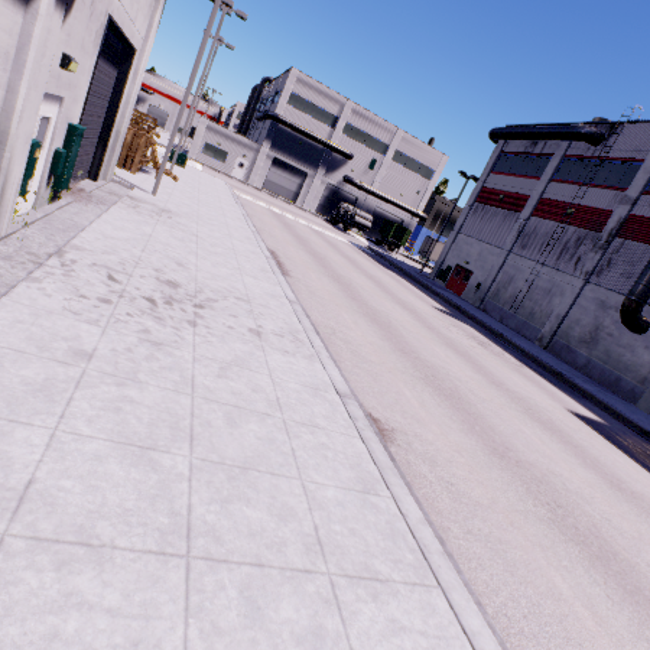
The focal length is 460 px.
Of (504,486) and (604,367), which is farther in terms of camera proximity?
(604,367)

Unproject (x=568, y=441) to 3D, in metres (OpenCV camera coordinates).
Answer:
(6.72, 3.21, 12.57)

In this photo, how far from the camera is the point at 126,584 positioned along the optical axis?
317 cm

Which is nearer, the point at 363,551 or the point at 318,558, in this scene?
the point at 318,558

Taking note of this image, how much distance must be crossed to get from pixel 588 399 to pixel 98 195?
21.1 meters

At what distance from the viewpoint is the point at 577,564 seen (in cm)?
659

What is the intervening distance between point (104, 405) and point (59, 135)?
813 centimetres

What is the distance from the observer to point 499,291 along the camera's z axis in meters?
35.4

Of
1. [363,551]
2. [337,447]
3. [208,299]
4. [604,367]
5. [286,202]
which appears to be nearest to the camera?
[363,551]

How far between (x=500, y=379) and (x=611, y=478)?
5.57m

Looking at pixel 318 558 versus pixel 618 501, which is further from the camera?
pixel 618 501

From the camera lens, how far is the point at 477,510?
679cm

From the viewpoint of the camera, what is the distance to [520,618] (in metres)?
4.97

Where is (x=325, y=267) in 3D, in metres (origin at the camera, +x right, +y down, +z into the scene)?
(0.07, -2.79, 22.79)

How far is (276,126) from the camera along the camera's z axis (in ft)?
196

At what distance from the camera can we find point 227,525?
13.3 feet

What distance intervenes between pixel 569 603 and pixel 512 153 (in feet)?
133

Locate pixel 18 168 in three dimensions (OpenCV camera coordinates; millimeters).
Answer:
(-5072, -2589, 7787)

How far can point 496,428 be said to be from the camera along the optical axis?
10.9m

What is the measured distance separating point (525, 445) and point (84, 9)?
12921 mm

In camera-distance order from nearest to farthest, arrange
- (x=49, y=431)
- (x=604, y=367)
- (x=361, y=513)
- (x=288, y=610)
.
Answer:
(x=288, y=610)
(x=49, y=431)
(x=361, y=513)
(x=604, y=367)

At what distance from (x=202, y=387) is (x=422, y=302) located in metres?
22.0

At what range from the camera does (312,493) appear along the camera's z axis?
502 cm
